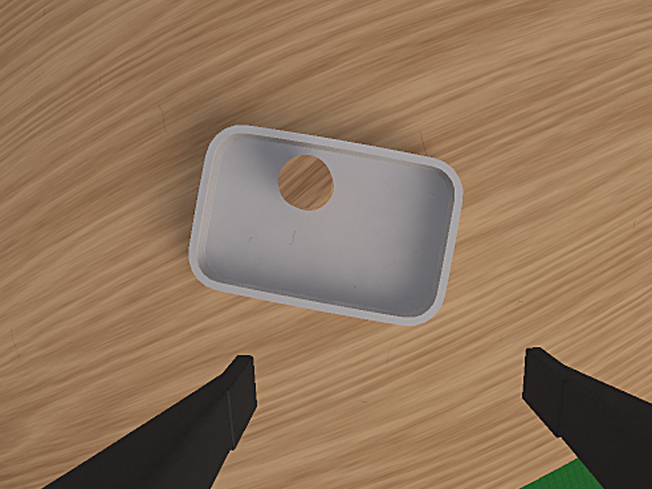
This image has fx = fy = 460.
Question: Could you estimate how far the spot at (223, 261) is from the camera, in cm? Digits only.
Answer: 27.7

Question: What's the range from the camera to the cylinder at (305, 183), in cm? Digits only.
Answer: 24.5

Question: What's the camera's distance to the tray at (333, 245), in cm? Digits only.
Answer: 27.3

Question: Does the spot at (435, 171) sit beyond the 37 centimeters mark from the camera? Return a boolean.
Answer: false

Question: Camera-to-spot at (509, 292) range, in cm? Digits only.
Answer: 27.0

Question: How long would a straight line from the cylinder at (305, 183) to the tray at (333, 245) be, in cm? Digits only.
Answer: 4.6

